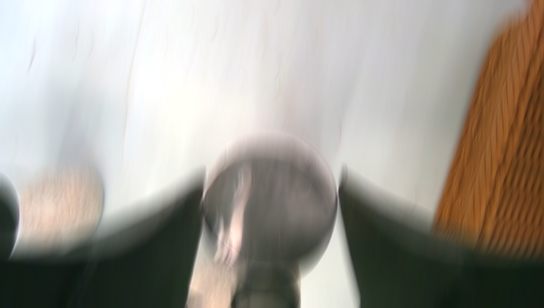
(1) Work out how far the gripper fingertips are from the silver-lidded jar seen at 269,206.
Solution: 37 mm.
